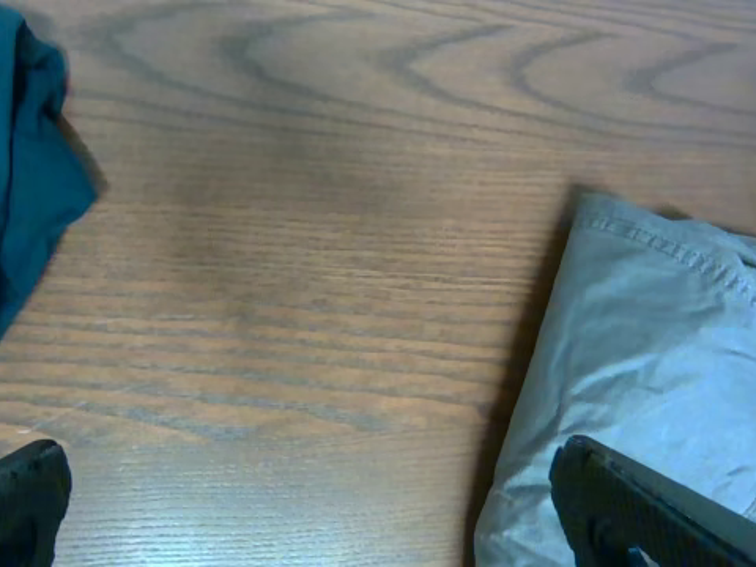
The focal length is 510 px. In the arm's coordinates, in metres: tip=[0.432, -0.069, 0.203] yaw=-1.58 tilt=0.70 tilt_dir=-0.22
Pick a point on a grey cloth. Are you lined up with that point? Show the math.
Grey cloth: pixel (671, 375)
Where the gripper would land if lowered vertically: (245, 421)
Error right in the image: about 0.234 m
Error up in the image: about 0.027 m
Image right, in the arm's axes = (cos(yaw), sin(yaw)) = (cos(-1.58), sin(-1.58)) = (-0.009, -1.000)
Image up, in the arm's axes = (-sin(yaw), cos(yaw)) = (1.000, -0.009)
Move = error right * image right + error up * image up = 0.234 * (-0.009, -1.000) + 0.027 * (1.000, -0.009) = (0.025, -0.234) m
Goal = tip + move = (0.432, -0.069) + (0.025, -0.234) = (0.457, -0.303) m
Distance to move = sqrt(0.025^2 + (-0.234)^2) = 0.235 m
Lined up (within 0.02 m)? 0.235 >= 0.02, so no
